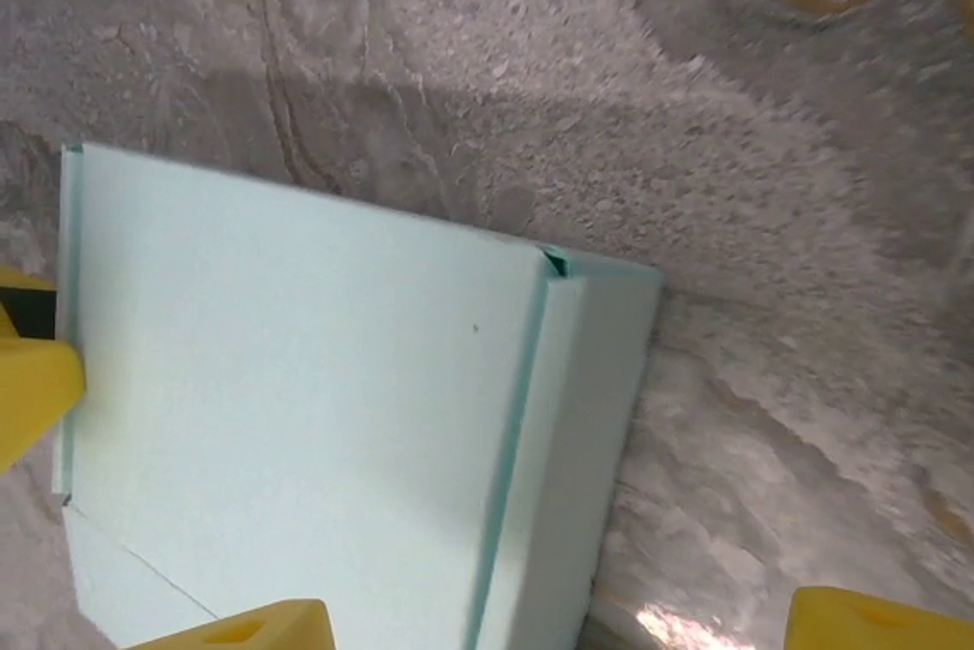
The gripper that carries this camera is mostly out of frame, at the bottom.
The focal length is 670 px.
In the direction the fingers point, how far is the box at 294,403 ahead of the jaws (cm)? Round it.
5cm
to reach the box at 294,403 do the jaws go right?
no
